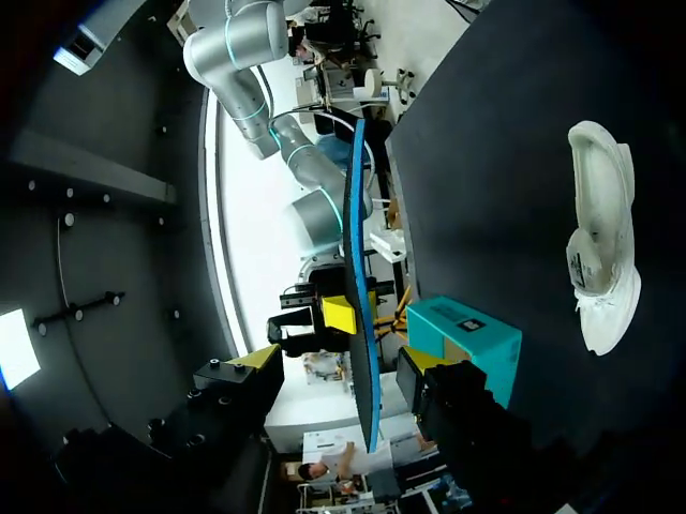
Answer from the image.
Input: Please tell me the depth of point (190, 308) as seen from the camera.
Output: 2.71 m
Input: Please tell me the depth of point (312, 367) as seen from the camera.
Output: 3.28 m
Input: Please tell me the depth of point (209, 258) as seen from the camera.
Output: 2.67 m
Input: Please tell me the depth of point (427, 255) as seen from the camera.
Output: 0.78 m
